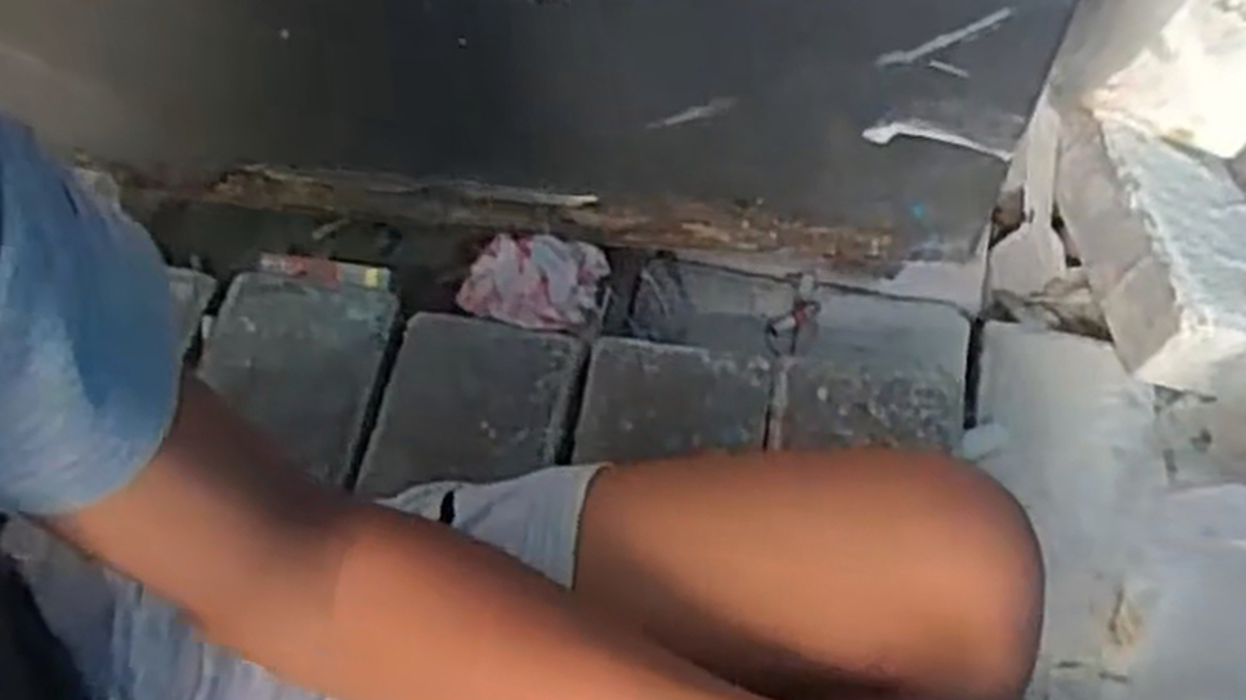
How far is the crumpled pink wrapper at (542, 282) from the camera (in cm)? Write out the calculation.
Edge pixels: (463, 280), (598, 309)
Real size ≈ 8.2 cm
Size in the image = √((598 − 463)² + (309 − 280)²) = 138 px
Focal length ≈ 1170 px
Distance = focal length × real size ÷ size in the image = 1170 × 8.2 ÷ 138 = 69.5 cm
